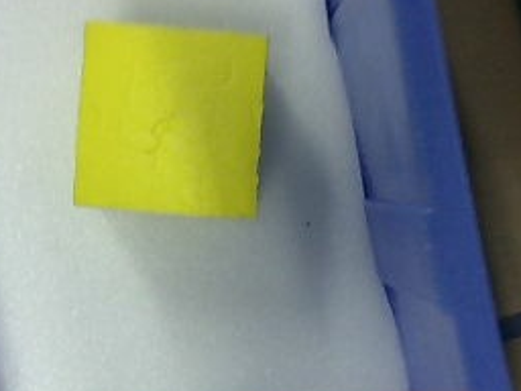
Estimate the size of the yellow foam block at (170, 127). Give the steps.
Physical size ≈ 6.1 cm
Edges: (164, 213), (177, 30)
Size in the image = √((177 − 164)² + (213 − 30)²) = 183 px
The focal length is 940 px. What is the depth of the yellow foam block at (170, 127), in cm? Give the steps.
Depth = focal length × physical size ÷ size in the image = 940 × 6.1 ÷ 183 = 31.3 cm
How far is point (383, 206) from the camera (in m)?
0.33
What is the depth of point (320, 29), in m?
0.37
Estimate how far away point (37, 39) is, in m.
0.37
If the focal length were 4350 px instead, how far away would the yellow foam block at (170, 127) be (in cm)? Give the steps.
Depth = focal length × physical size ÷ size in the image = 4350 × 6.1 ÷ 183 = 145.0 cm
